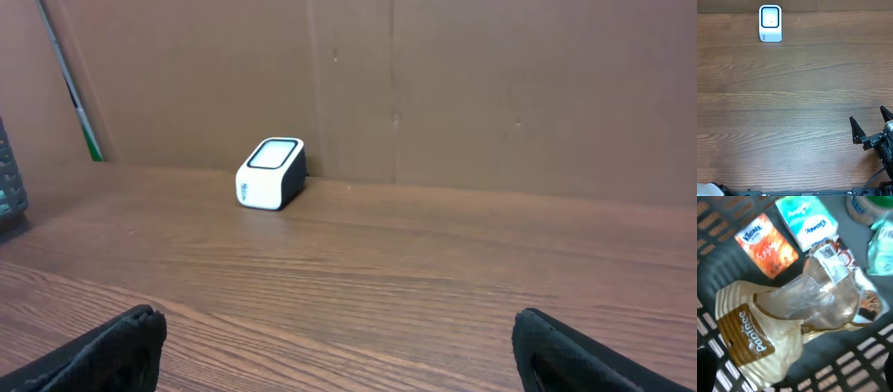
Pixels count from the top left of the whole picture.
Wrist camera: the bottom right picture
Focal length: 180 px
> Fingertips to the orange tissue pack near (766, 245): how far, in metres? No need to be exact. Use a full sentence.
The Euclidean distance from the gripper fingertips to the orange tissue pack near (766, 245) is 0.18 metres.
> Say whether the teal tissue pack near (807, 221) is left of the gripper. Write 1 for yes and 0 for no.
0
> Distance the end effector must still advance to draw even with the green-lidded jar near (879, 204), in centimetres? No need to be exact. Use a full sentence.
The axial distance from the jaws to the green-lidded jar near (879, 204) is 15 centimetres.
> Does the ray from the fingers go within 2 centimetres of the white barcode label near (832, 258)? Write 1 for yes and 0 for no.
0
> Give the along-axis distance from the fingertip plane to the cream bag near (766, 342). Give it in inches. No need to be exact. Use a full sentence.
The along-axis distance from the fingertips to the cream bag near (766, 342) works out to 4 inches.
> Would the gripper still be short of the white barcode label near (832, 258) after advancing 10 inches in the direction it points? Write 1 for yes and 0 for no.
0
